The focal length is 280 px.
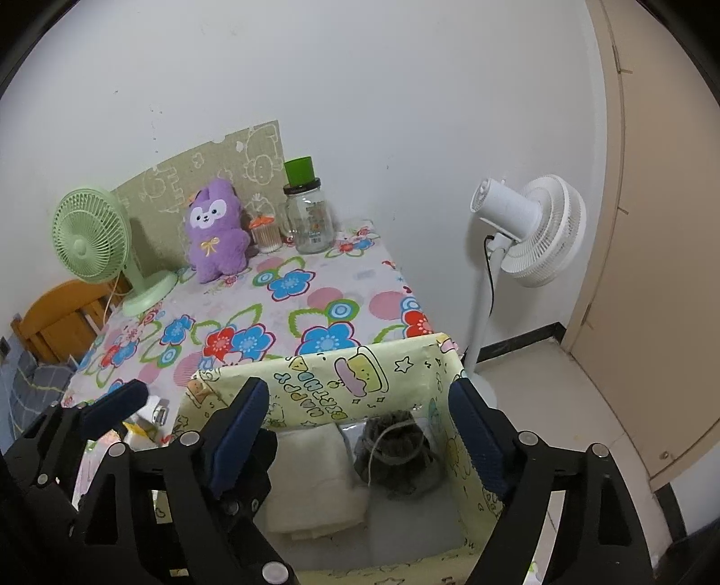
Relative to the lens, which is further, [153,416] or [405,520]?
[153,416]

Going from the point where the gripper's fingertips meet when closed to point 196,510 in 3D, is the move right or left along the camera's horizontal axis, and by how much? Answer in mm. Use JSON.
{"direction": "left", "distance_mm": 38}

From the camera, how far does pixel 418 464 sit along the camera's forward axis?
0.572 ft

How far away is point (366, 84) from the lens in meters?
0.460

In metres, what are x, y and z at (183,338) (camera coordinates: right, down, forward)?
(-0.282, 0.048, 0.385)

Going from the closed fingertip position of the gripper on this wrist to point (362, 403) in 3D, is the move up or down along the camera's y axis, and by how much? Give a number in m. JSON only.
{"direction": "down", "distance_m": 0.037}

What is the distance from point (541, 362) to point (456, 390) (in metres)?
1.256

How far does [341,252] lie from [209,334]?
28.1 cm

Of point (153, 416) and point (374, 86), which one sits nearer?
point (153, 416)

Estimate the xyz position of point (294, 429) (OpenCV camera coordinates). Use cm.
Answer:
(-5.4, 10.5, 21.9)

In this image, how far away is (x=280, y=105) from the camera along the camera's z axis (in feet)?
1.518

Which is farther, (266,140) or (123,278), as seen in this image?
(123,278)

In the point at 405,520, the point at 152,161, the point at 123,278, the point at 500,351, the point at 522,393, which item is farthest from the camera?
the point at 500,351

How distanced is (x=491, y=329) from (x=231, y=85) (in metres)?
1.163

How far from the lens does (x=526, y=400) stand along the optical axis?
93.0 cm

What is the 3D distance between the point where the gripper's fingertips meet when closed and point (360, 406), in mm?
88

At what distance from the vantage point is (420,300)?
0.833 m

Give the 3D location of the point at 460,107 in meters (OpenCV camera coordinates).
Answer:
(0.249, -0.487, 0.509)

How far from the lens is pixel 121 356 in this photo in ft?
1.219

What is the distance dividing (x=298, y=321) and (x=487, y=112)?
67.2 cm

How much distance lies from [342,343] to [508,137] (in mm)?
695

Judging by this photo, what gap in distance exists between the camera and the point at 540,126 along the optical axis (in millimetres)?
534

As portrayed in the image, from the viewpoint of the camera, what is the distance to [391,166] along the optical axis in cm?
58.8

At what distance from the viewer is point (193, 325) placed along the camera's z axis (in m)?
0.410

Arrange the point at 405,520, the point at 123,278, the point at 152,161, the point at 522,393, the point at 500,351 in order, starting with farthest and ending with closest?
the point at 500,351
the point at 522,393
the point at 123,278
the point at 152,161
the point at 405,520

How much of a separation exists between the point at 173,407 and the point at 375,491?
0.266 meters

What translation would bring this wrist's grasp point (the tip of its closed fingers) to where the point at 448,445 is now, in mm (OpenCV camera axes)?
(60, 55, 34)
